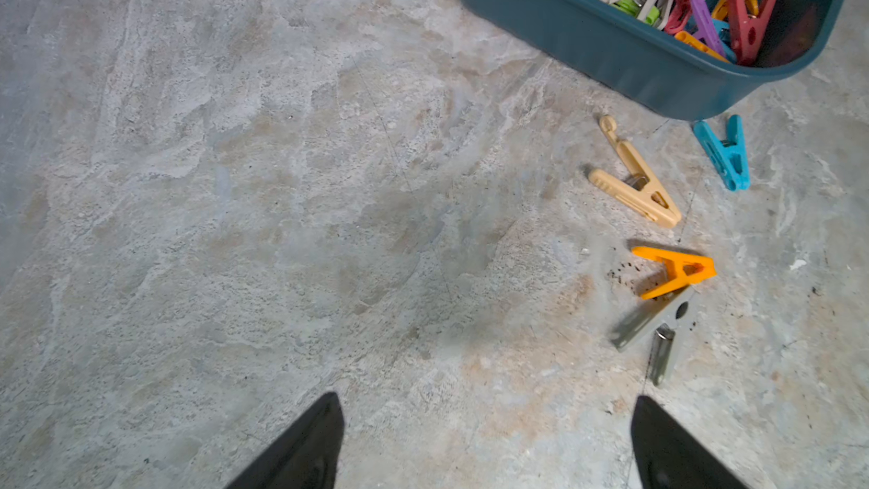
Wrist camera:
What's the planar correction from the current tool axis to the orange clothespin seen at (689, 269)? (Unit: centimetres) To center the orange clothespin seen at (689, 269) on the tool axis, the gripper moves 12.3 centimetres to the right and 4.1 centimetres down.
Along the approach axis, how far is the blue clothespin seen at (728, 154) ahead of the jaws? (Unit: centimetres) Along where the gripper points, the separation between its tips and the blue clothespin seen at (728, 154) is 15.4 centimetres.
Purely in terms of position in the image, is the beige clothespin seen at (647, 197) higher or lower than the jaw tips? The beige clothespin seen at (647, 197) is higher in the image.
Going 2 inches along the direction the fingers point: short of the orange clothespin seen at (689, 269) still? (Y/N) Y
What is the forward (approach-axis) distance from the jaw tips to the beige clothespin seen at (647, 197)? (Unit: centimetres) The fingertips would come level with the beige clothespin seen at (647, 197) after a forward move of 13.0 centimetres.
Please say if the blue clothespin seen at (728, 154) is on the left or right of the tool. The lateral correction needed for the blue clothespin seen at (728, 154) is to the right.
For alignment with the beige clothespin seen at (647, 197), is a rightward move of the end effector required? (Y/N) Y
